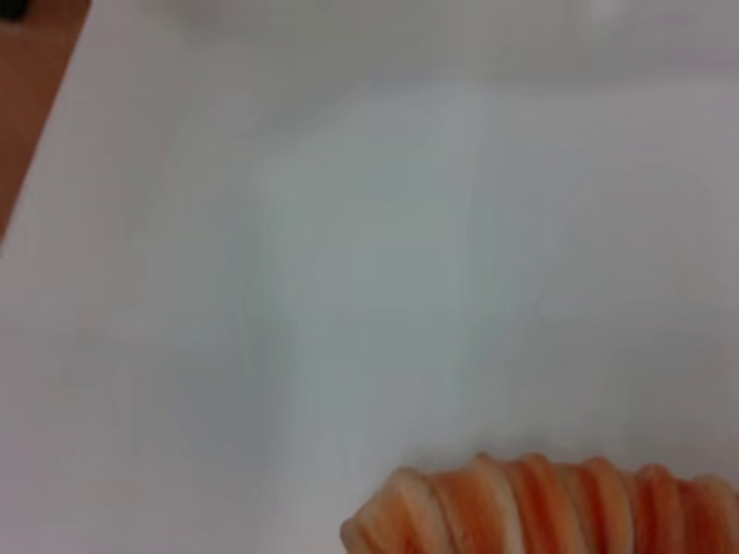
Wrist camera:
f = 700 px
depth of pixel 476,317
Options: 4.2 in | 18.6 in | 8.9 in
8.9 in
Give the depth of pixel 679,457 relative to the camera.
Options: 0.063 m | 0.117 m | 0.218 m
0.218 m
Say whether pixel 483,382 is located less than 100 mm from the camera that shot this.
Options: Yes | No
No
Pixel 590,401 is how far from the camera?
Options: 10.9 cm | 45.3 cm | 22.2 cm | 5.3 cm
22.2 cm
